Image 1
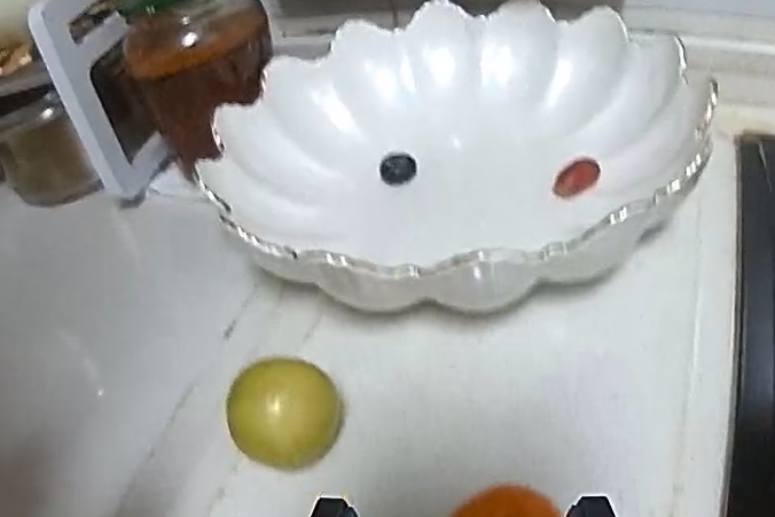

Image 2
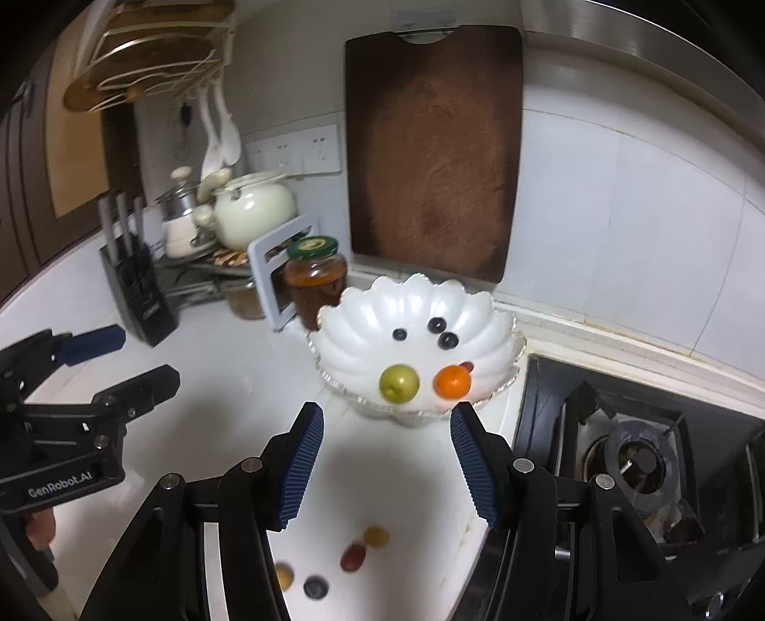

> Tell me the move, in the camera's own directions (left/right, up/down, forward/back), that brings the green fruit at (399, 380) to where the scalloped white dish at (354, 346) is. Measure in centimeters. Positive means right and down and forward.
(-6.3, -3.3, 10.5)
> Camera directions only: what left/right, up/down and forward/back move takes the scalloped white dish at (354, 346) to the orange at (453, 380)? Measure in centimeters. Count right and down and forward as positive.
(12.7, 3.6, -9.9)
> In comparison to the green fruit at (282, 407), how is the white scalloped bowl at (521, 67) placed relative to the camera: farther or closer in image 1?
farther
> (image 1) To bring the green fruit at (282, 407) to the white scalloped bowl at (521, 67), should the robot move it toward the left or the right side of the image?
right
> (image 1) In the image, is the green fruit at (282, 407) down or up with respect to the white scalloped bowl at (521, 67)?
down
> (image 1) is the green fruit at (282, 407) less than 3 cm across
No.
